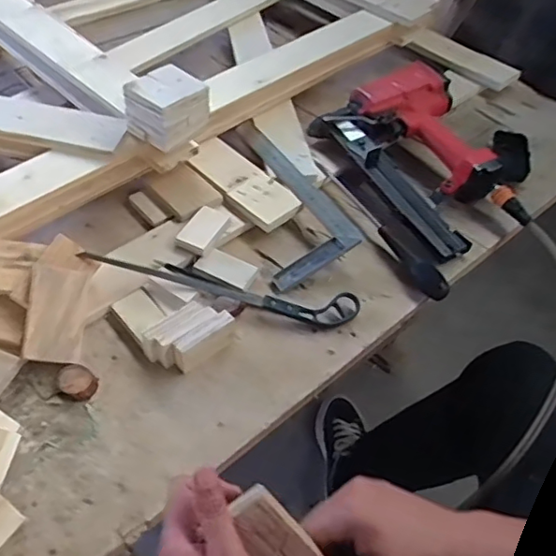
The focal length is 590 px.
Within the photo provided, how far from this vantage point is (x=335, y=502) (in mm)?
453

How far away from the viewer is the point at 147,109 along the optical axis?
0.71 meters

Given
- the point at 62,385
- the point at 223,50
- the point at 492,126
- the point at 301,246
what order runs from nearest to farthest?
the point at 62,385 → the point at 301,246 → the point at 492,126 → the point at 223,50

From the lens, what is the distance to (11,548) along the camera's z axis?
1.713ft

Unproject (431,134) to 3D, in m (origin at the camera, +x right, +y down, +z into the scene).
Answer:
(0.222, -0.209, 0.852)

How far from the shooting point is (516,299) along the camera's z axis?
151.4 centimetres

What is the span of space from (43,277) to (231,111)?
0.39 m

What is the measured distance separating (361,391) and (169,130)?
2.736 ft

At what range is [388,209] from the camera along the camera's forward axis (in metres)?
0.80

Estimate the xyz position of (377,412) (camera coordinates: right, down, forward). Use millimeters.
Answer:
(226, 305, 1345)

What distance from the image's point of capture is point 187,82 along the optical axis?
0.75m

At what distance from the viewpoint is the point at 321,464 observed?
1.24 m

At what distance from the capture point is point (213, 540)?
0.40 m

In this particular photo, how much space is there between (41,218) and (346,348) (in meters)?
0.41

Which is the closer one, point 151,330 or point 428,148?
point 151,330

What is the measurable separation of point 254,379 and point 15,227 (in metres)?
0.35

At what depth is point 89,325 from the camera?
26.47 inches

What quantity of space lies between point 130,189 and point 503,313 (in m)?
1.06

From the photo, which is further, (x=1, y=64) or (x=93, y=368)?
(x=1, y=64)

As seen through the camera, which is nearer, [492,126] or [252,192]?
[252,192]

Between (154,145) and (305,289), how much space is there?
270 mm

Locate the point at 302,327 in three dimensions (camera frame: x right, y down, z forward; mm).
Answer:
(29, 58, 689)

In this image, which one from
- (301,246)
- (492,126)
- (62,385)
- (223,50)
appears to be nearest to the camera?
(62,385)
